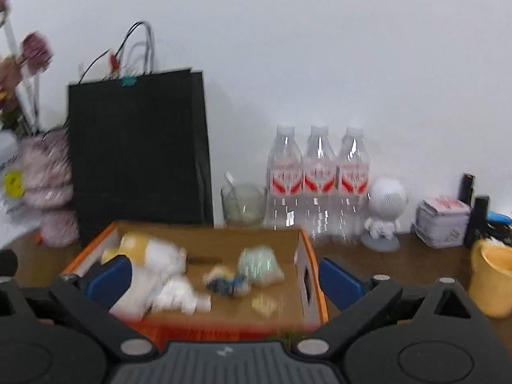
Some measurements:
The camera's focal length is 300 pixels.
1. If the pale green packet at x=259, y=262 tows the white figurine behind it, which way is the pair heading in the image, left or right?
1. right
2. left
2.
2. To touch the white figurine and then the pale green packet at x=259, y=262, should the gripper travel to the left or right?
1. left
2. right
1.
